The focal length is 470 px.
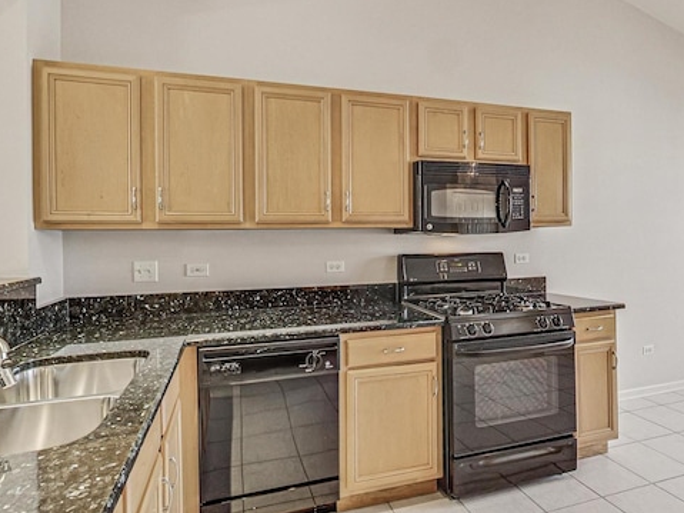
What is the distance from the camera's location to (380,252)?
124 inches

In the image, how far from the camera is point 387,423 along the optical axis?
7.79 feet

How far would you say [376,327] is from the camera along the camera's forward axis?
235 centimetres

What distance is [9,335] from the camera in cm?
196

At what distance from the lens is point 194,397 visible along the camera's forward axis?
6.88ft

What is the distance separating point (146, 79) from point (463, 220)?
1.89 metres

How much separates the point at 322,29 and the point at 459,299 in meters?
1.95

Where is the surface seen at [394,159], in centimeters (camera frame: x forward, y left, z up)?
(281, -32, 57)

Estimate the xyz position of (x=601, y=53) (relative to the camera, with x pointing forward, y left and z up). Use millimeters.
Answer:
(3787, -2116, 1645)

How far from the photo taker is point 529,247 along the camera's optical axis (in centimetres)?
353

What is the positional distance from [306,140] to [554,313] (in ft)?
5.57

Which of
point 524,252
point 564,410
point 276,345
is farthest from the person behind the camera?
point 524,252

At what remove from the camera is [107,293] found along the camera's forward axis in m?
2.71

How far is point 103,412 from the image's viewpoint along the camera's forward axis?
4.82 ft

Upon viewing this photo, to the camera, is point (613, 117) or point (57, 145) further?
point (613, 117)

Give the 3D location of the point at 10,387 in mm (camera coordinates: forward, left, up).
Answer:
(1621, 1096, -439)

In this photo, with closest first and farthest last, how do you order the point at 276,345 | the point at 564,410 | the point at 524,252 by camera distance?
the point at 276,345
the point at 564,410
the point at 524,252

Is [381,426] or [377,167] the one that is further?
[377,167]

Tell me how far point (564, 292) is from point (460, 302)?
124 centimetres

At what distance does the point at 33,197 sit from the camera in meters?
2.31

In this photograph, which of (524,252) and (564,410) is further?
(524,252)

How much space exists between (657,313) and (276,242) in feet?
11.0

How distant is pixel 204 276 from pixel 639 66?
153 inches
